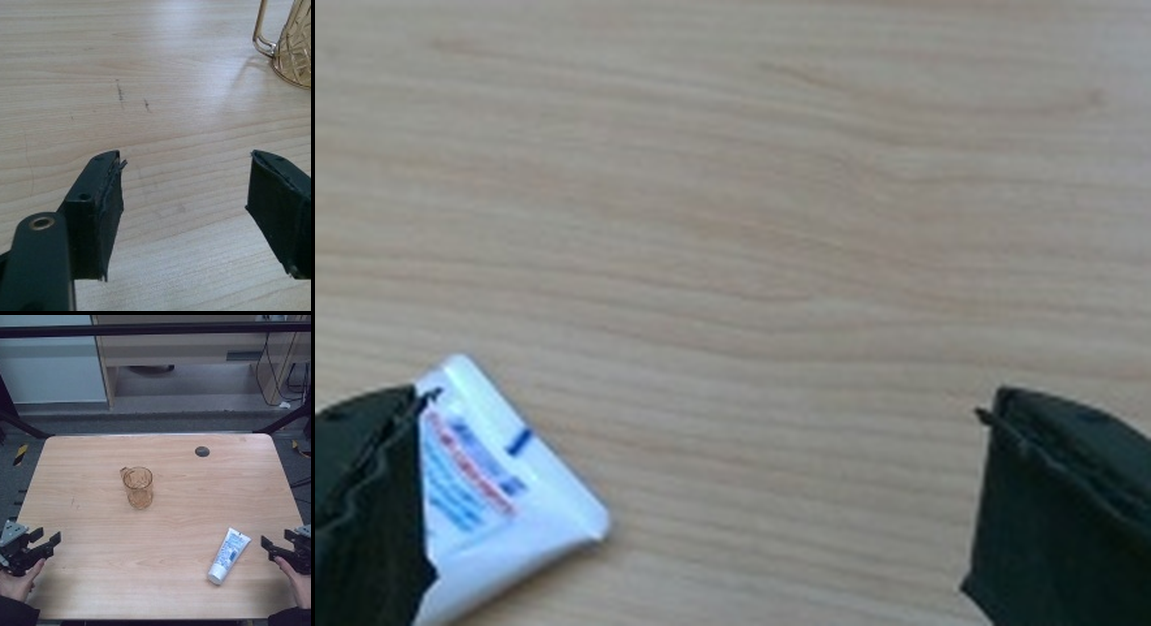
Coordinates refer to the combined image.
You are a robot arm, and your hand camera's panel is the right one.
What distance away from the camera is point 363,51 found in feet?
1.019

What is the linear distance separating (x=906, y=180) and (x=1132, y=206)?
5.6 centimetres

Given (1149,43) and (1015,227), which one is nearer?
(1015,227)

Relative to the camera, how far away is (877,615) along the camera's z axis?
0.569 ft

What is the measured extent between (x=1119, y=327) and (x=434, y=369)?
6.35 inches

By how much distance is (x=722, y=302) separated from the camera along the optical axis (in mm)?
228

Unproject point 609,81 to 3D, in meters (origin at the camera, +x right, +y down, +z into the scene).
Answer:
(-0.040, -0.073, 0.293)

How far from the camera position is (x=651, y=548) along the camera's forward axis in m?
0.183

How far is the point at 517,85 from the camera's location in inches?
11.52

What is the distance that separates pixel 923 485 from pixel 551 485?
77mm

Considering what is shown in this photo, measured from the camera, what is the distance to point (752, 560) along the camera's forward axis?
181mm

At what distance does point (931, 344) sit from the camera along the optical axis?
0.218 meters

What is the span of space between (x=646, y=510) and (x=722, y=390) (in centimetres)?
3.5

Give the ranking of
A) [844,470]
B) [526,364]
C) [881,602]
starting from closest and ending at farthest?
[881,602] < [844,470] < [526,364]

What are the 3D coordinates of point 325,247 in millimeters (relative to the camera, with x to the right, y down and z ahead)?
(-115, -18, 245)

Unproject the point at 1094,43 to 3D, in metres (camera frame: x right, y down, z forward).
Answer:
(0.107, -0.080, 0.295)

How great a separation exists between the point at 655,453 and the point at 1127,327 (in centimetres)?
11.2

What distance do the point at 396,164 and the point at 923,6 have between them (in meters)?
0.177

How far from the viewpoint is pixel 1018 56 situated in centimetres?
29.3

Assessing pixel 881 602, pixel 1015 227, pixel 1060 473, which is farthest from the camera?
pixel 1015 227

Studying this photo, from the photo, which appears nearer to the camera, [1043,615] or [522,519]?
[1043,615]

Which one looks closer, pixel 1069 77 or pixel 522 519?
pixel 522 519

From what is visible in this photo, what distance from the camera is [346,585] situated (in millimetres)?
73
